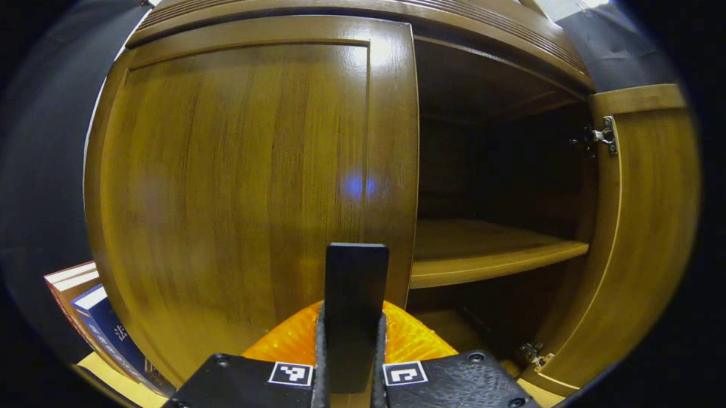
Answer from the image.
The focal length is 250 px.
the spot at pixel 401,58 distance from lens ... 13.0 centimeters.
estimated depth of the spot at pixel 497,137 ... 41.1 centimeters.
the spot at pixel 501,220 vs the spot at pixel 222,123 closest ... The spot at pixel 222,123.
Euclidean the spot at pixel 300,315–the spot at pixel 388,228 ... 7.7 centimeters.
